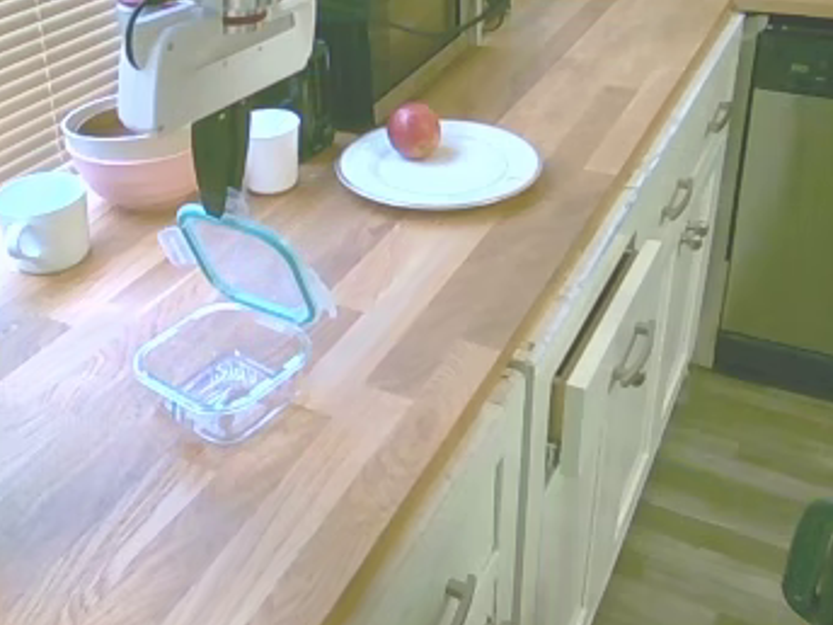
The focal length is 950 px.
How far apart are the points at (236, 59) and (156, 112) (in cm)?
8.9
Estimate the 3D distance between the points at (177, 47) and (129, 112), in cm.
5.7
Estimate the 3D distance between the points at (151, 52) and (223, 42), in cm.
7.4
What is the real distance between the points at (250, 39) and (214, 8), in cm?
5.6
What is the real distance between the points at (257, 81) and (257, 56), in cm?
2.0
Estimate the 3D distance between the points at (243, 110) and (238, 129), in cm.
1.6
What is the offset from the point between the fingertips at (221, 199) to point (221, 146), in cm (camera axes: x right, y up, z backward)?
0.4, 4.2, 4.4
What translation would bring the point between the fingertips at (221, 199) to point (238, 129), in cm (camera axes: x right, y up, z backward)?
1.6, 5.5, 3.1
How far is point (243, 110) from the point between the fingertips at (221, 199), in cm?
8.0
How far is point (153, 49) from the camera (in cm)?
62.8
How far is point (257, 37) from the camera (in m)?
0.722
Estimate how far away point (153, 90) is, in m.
0.635
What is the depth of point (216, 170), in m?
0.746
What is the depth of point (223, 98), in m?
0.704
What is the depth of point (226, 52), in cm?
68.9
